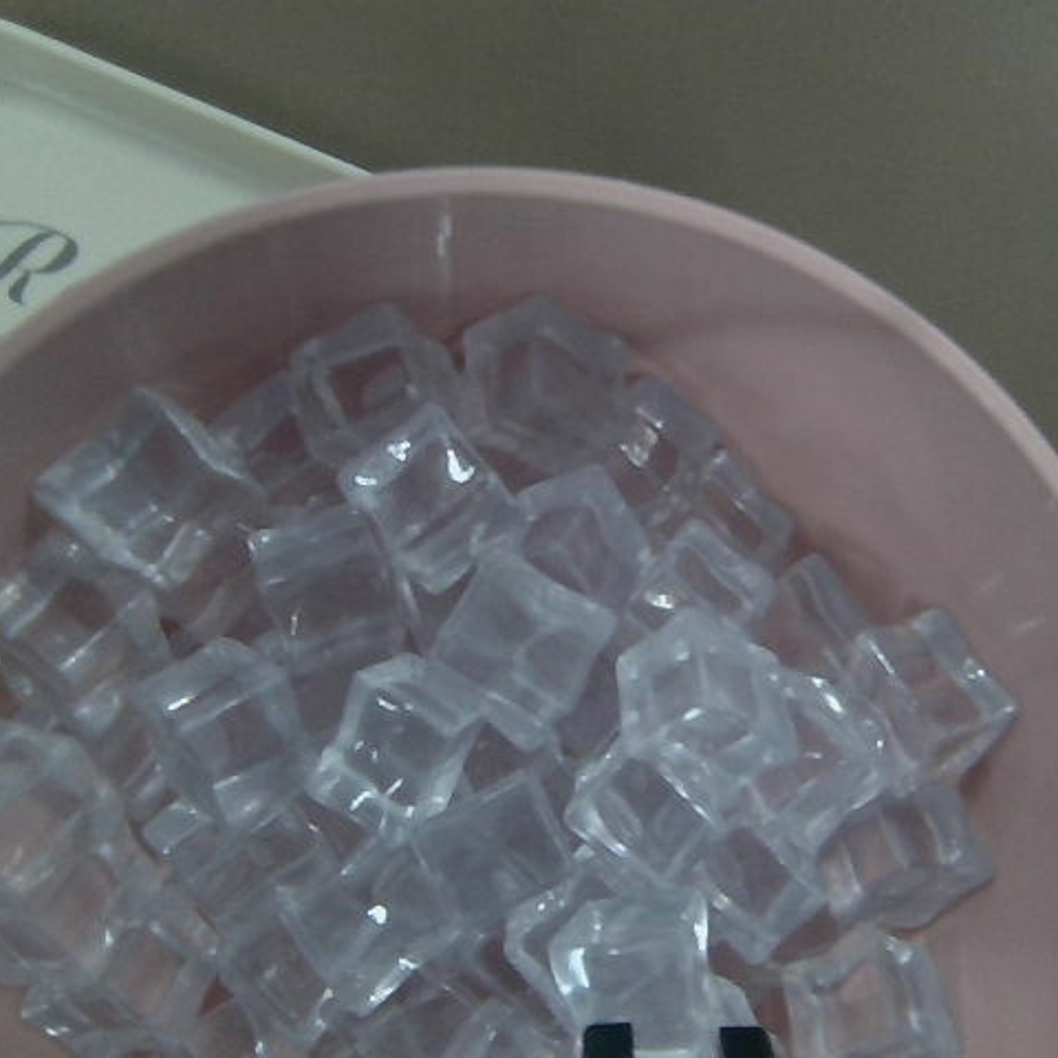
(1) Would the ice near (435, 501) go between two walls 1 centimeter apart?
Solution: Nope.
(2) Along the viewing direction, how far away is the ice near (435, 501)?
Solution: 0.174 meters.
